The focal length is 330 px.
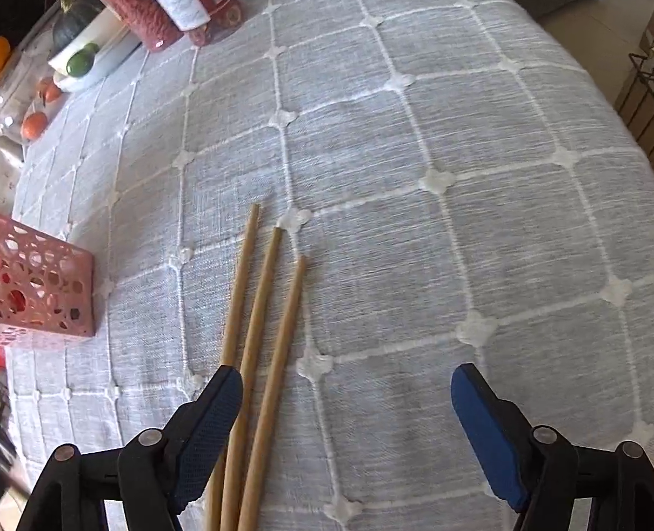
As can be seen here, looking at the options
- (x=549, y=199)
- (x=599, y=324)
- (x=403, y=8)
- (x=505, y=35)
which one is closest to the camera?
(x=599, y=324)

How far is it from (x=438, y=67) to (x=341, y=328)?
15.6 cm

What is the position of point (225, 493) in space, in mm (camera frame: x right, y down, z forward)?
(-53, 112, 131)

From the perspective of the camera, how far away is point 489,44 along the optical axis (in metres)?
0.16

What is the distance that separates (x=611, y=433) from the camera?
9.0 centimetres

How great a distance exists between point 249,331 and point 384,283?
66 mm

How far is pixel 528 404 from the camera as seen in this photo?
109 millimetres

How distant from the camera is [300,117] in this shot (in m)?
0.18

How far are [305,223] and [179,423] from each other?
0.11 metres

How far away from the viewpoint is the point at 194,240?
0.584 ft

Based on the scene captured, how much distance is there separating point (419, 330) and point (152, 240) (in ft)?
0.54

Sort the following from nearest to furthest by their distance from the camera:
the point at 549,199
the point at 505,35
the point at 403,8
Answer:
the point at 549,199 → the point at 505,35 → the point at 403,8

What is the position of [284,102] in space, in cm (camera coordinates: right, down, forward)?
(-2.7, -9.9, 18.5)

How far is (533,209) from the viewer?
129mm

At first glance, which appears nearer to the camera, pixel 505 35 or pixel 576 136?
pixel 576 136

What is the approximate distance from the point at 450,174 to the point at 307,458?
0.15 m

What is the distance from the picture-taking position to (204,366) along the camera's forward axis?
15.7cm

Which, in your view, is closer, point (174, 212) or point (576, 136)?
point (576, 136)

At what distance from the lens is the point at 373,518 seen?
0.376ft

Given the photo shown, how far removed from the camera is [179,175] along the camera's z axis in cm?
19.6

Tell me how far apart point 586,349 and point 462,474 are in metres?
0.07

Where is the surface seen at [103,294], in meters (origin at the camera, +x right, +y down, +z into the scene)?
(-0.156, 0.018, 0.194)

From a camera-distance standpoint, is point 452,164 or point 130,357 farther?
point 130,357
